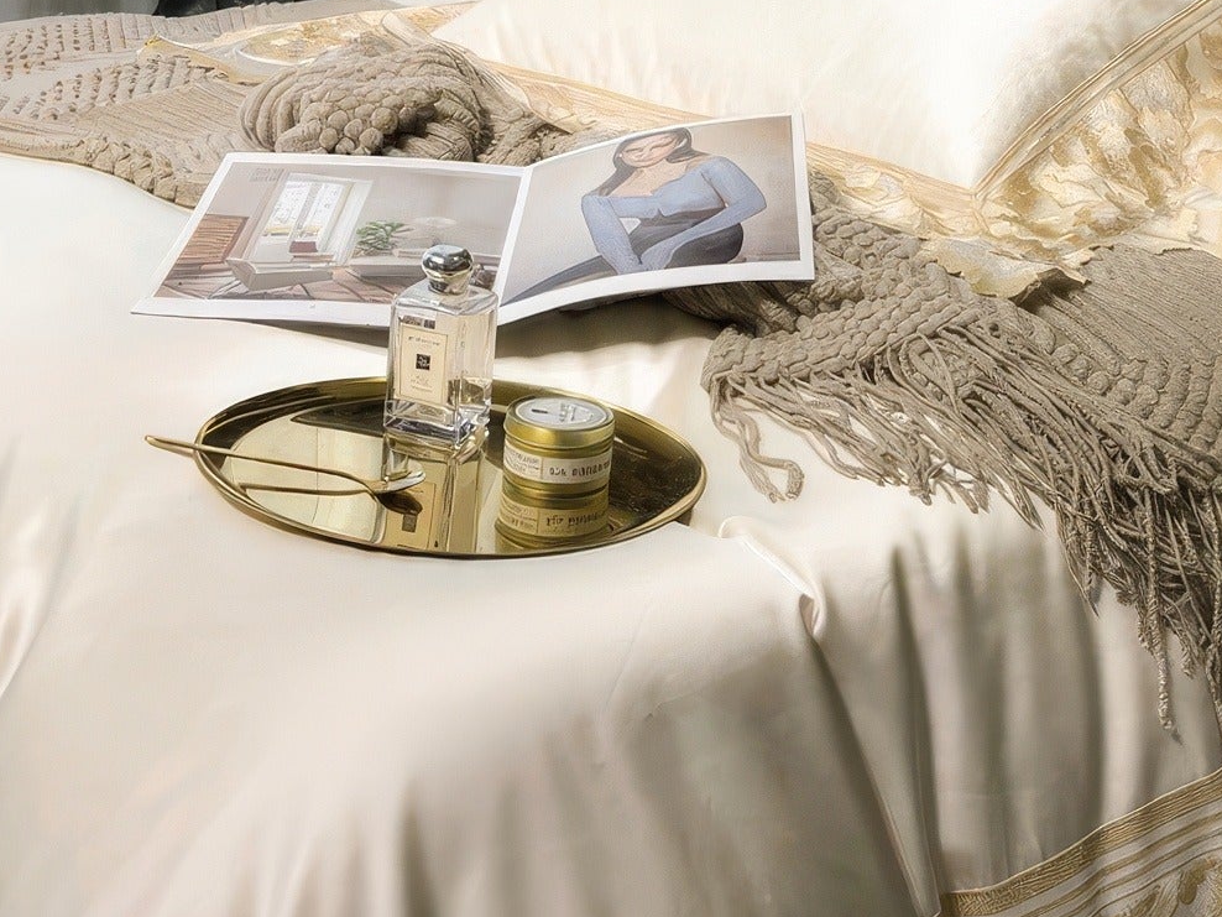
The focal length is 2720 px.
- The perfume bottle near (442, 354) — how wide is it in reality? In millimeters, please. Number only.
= 62
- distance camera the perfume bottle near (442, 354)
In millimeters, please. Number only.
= 1623
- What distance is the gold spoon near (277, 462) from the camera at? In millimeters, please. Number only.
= 1590
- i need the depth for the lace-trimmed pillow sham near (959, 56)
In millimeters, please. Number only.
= 2026
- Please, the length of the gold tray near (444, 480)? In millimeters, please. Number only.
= 296
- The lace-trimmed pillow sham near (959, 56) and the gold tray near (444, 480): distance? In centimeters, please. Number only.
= 60.7
